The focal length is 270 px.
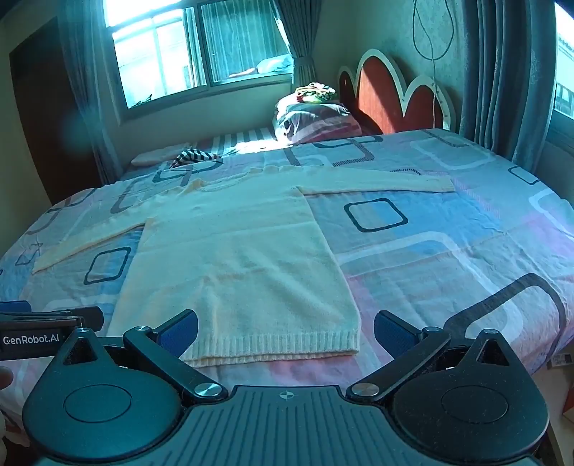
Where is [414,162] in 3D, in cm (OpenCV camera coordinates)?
(37.5, -24.9, 69.2)

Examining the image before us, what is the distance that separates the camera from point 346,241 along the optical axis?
457mm

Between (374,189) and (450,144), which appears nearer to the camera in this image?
(374,189)

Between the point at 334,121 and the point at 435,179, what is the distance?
119.1cm

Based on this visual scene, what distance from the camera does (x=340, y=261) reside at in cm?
41.8

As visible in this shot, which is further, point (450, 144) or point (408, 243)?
point (450, 144)

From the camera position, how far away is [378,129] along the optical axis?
5.387 feet

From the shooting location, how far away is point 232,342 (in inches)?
12.30

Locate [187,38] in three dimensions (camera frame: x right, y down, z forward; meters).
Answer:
(-0.885, -1.868, 1.722)

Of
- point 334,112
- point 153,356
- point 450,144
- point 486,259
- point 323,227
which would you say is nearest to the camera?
point 153,356

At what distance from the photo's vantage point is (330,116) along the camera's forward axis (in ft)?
5.212

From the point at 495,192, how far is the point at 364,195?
0.367 metres

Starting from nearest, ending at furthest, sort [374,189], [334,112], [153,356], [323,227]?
[153,356] < [323,227] < [374,189] < [334,112]

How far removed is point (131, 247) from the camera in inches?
20.50

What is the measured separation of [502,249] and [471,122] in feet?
2.451

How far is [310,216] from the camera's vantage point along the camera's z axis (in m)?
0.526

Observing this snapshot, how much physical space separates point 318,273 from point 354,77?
1970mm

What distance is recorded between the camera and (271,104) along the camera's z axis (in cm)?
216.0

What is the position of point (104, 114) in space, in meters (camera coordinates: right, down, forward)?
(-1.677, -1.226, 1.814)

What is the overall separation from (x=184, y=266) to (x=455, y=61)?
1351mm

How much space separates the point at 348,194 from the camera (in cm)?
58.9

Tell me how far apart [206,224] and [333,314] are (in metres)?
0.338

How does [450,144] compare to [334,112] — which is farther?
[334,112]
